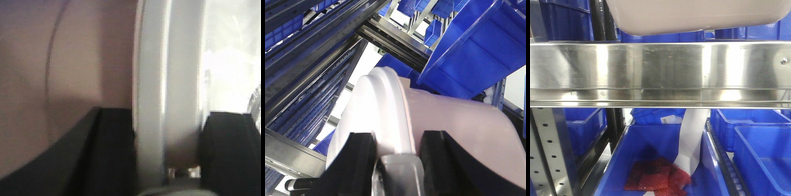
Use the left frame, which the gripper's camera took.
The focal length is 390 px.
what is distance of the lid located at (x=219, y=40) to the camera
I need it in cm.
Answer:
12.5 cm
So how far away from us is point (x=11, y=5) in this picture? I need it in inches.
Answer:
7.0 in
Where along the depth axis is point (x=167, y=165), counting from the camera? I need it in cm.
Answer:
10.7 cm
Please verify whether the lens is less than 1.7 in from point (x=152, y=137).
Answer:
no
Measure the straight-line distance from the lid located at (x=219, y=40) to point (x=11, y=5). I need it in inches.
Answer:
3.9 in
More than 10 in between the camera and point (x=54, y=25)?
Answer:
no
